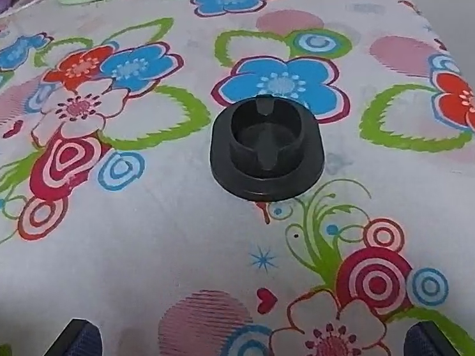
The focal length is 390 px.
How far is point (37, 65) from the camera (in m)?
0.29
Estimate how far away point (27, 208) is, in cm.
18.1
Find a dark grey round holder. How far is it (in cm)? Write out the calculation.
Pixel: (267, 154)
Edges: (211, 148), (322, 148)
Size in pixels = 322 - 211 = 111 px
Actual size ≈ 5.3 cm
Depth = focal length * actual size / size in pixels = 390 * 5.3 / 111 = 18.6 cm
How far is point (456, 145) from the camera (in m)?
0.19
